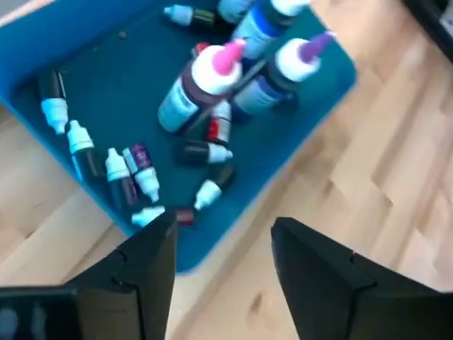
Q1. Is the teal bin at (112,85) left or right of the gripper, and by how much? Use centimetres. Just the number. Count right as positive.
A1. -8.5

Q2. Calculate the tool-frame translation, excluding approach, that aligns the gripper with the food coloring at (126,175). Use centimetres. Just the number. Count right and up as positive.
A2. [-6.6, -2.6]

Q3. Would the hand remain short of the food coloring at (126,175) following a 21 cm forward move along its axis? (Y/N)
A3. N.

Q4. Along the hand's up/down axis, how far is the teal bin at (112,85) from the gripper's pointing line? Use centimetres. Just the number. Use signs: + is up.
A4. 3.7

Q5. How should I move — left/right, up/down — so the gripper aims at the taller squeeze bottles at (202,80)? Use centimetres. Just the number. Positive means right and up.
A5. [-0.9, 4.4]

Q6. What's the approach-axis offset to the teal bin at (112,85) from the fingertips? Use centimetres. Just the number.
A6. 17.4

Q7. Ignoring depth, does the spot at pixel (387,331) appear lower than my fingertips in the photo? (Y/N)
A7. Y.

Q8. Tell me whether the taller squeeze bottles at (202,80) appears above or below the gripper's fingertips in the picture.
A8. Above.

